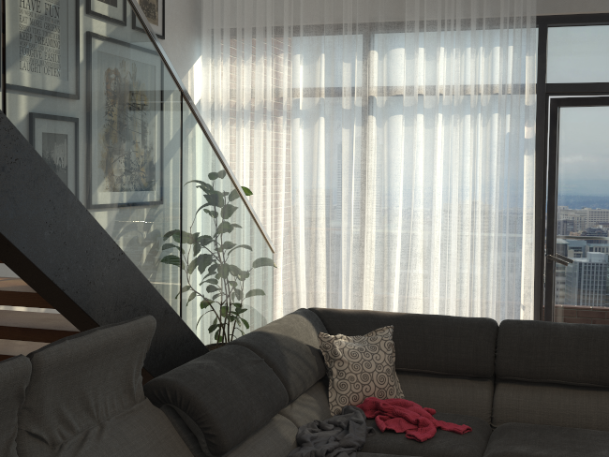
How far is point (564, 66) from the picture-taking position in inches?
214

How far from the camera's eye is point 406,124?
18.0 feet

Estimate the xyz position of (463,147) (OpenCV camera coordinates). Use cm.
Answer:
(105, -54, 547)

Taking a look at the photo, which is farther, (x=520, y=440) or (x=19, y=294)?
(x=520, y=440)

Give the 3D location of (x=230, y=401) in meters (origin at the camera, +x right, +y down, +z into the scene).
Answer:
(-0.25, 0.59, 2.85)

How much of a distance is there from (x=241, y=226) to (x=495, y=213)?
2.13 metres

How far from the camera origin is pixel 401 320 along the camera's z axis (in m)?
4.01

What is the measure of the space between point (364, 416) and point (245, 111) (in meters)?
2.88

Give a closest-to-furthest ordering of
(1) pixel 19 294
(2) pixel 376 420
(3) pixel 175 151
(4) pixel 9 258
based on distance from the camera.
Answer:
(4) pixel 9 258, (1) pixel 19 294, (3) pixel 175 151, (2) pixel 376 420

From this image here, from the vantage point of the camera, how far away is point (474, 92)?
5306mm

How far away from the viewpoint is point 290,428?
321 cm

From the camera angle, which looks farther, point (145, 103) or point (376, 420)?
point (376, 420)

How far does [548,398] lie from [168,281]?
1749mm

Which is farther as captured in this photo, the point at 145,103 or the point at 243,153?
the point at 243,153

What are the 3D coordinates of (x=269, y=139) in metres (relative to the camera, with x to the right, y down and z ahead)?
(-0.24, -0.62, 5.74)

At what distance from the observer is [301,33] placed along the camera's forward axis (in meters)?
5.62

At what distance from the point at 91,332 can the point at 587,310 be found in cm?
412

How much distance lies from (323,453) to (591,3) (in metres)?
3.67

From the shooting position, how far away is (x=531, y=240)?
5.25m

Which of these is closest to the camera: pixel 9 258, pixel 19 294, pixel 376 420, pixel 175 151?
pixel 9 258

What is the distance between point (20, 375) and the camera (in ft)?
6.68

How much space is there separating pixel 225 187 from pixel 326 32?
2288 millimetres

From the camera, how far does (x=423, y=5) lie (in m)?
5.54
